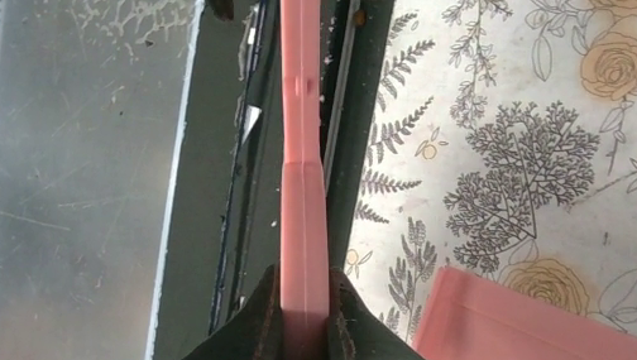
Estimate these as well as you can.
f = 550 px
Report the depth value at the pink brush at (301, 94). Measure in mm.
about 121 millimeters

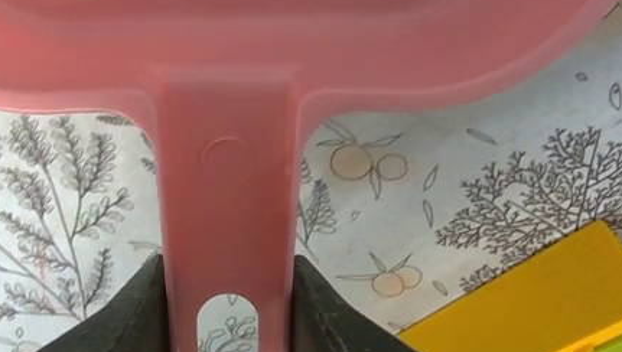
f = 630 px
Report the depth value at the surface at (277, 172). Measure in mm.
about 113 millimeters

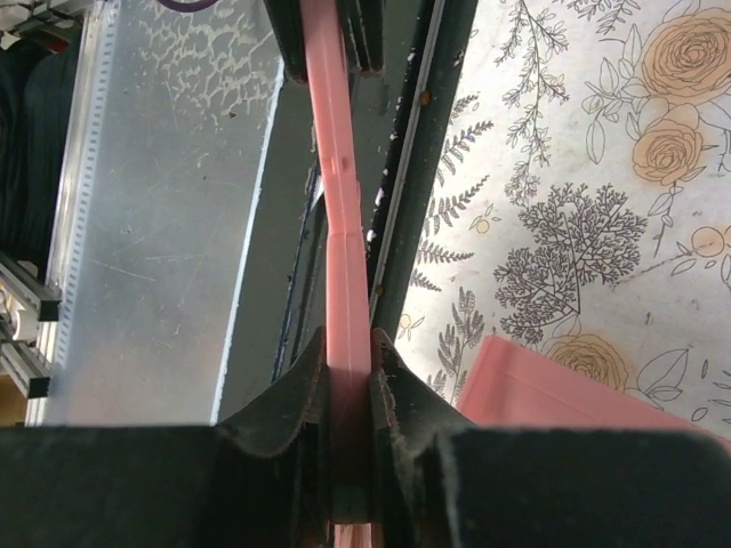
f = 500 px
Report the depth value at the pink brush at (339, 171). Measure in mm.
about 118 millimeters

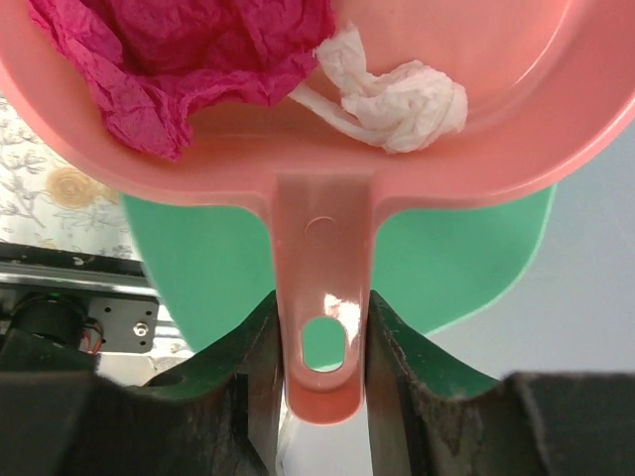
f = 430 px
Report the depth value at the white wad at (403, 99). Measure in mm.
about 113 millimeters

